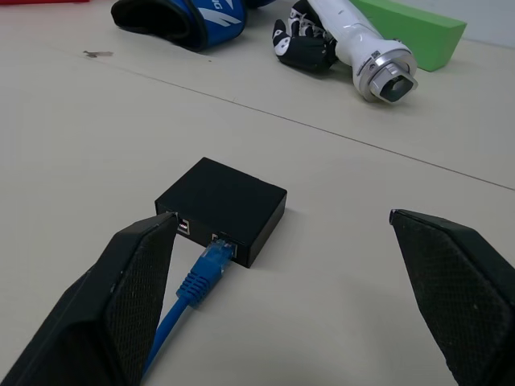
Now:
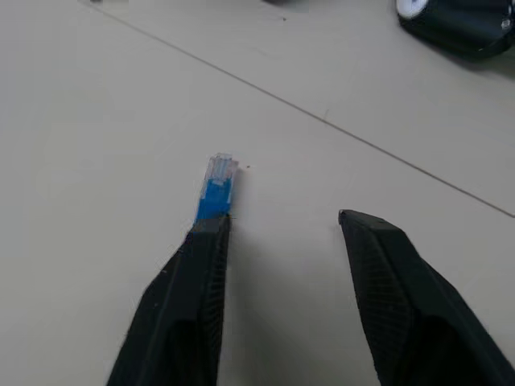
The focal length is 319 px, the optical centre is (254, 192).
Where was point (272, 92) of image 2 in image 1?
[204, 90]
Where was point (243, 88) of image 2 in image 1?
[186, 89]
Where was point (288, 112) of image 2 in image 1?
[214, 98]
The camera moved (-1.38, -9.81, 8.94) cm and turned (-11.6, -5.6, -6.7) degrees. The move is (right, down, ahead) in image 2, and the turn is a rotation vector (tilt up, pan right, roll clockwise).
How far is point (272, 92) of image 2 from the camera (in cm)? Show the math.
Match in image 1: (204, 90)
Lens distortion: small
Corrected for the turn = (204, 90) rotated by (11.6, 5.6, 6.7) degrees = (250, 10)
Shift in y = 10 − 92 = -82 px
Pixels from centre = 10 − 192 = -182 px
Depth = (focal length × move down − pixels from centre × move ahead) ÷ shift = (319 × (-9.81) − (-182) × 8.94) ÷ (-82) = (-3129.39 − (-1627.08)) ÷ (-82) = -1502.31 ÷ (-82) = 18.3 cm
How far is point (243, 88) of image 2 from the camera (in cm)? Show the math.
Match in image 1: (186, 89)
Lens distortion: small
Corrected for the turn = (186, 89) rotated by (11.6, 5.6, 6.7) degrees = (231, 8)
Shift in y = 8 − 88 = -80 px
Pixels from centre = 8 − 192 = -184 px
Depth = (focal length × move down − pixels from centre × move ahead) ÷ shift = (319 × (-9.81) − (-184) × 8.94) ÷ (-80) = (-3129.39 − (-1644.96)) ÷ (-80) = -1484.43 ÷ (-80) = 18.6 cm
